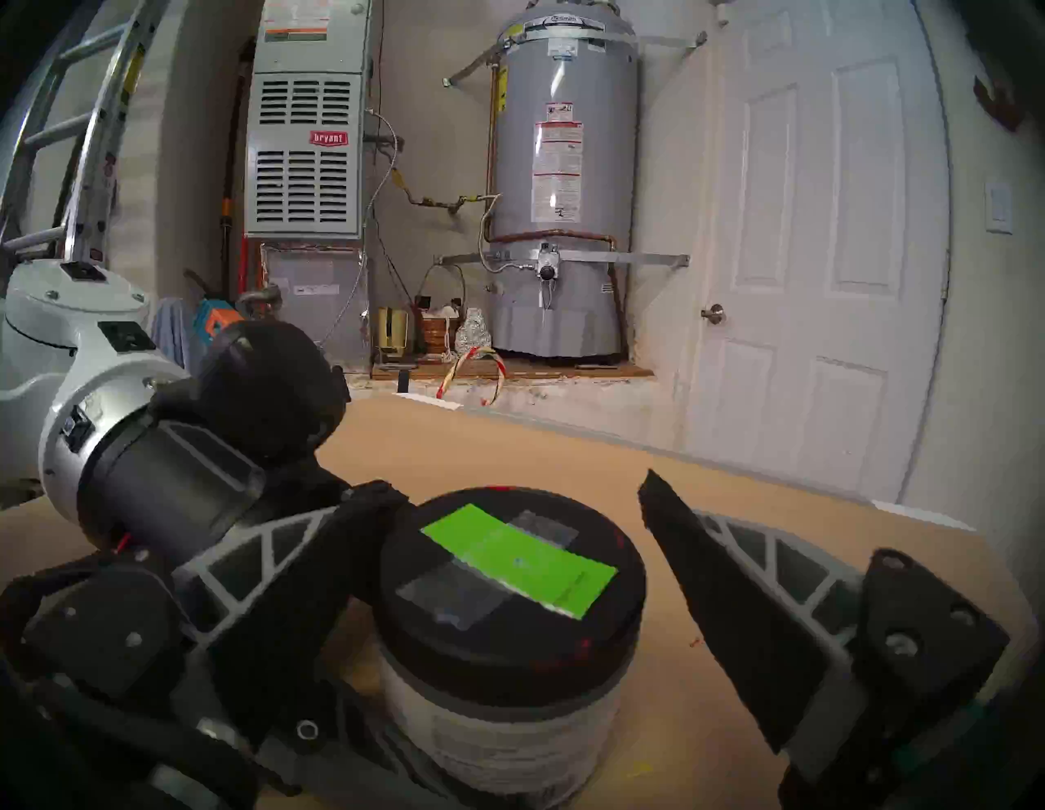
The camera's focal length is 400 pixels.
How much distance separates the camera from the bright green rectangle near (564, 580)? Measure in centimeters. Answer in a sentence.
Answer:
The estimated depth of the bright green rectangle near (564, 580) from the camera is 9.4 centimeters.
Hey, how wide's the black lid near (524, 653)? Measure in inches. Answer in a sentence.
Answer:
The width of the black lid near (524, 653) is 2.4 inches.
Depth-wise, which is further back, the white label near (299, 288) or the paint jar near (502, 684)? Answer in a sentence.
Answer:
Of the white label near (299, 288) and the paint jar near (502, 684), the more distant from the viewpoint is the white label.
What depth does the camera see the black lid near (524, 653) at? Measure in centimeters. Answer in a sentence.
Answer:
The black lid near (524, 653) has a depth from the camera of 7.6 centimeters.
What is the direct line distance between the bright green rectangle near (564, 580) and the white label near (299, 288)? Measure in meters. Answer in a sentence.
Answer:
The vector from the bright green rectangle near (564, 580) to the white label near (299, 288) has a length of 1.528 meters.
